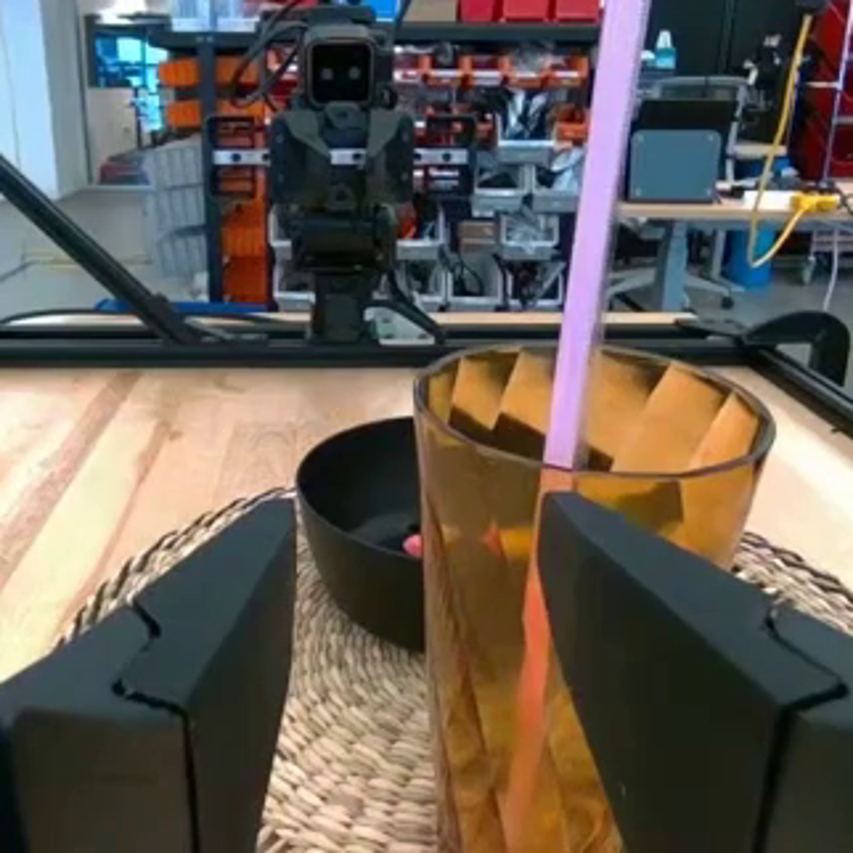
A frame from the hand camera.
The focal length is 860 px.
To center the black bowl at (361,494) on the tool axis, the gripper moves 0.4 centimeters to the right and 16.4 centimeters down.
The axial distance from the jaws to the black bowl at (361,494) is 31.5 centimeters.
